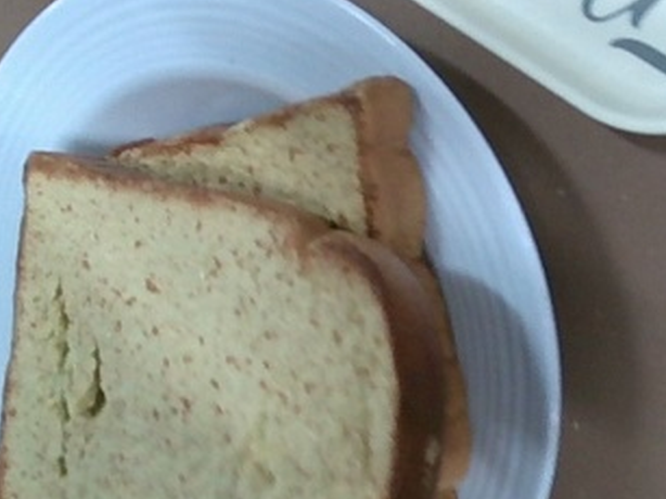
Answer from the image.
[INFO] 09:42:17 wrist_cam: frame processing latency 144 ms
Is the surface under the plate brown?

Yes, it's brown.

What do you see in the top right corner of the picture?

It's the rounded corner of a white, tray-like item with dark markings on it.

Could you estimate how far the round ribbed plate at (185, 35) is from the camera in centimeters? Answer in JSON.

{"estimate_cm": 23.6}

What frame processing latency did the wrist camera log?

The logged frame processing latency was 144 ms.

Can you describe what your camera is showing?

Slices of speckled bread with brown crusts are stacked on a pale ribbed plate on a brown surface, with part of a white item with dark lettering nearby.

